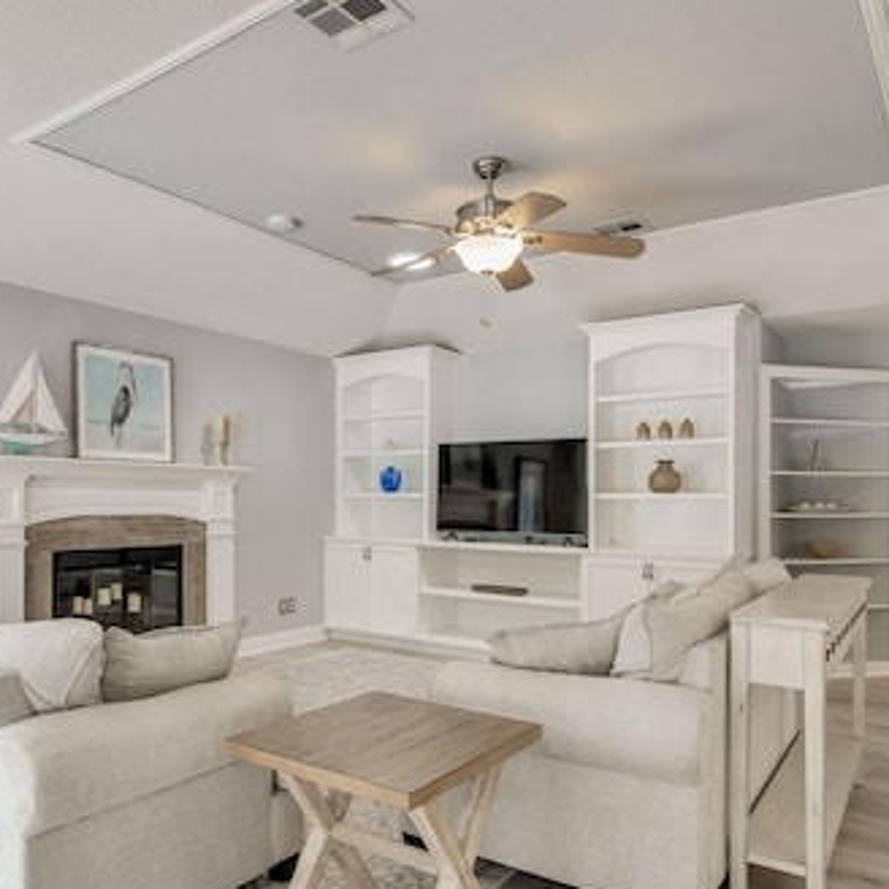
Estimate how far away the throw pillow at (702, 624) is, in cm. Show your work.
Edge pixels: (648, 675), (748, 576)
Actual size ≈ 38.3 cm
Size in the image = √((748 - 648)² + (675 - 576)²) = 141 px
Focal length ≈ 790 px
Depth = focal length × actual size / size in the image = 790 × 38.3 / 141 = 214.6 cm
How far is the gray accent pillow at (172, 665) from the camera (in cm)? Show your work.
Edge pixels: (102, 665), (237, 656)
Actual size ≈ 35.5 cm
Size in the image = √((237 - 102)² + (665 - 656)²) = 135 px
Depth = focal length × actual size / size in the image = 790 × 35.5 / 135 = 207.7 cm
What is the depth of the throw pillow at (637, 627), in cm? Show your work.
Edge pixels: (667, 581), (627, 676)
Actual size ≈ 28.5 cm
Size in the image = √((667 - 627)² + (676 - 581)²) = 103 px
Depth = focal length × actual size / size in the image = 790 × 28.5 / 103 = 218.6 cm
